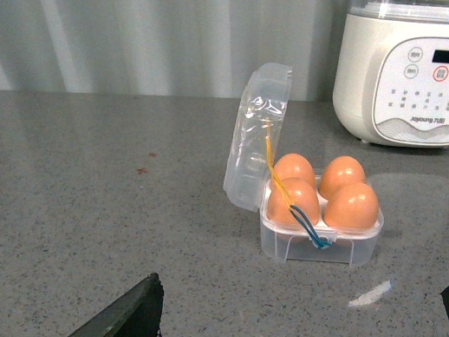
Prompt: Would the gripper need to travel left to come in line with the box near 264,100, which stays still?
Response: Yes.

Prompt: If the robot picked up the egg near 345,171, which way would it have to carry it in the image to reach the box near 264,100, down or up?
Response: up

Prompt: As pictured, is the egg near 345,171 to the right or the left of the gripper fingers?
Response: right

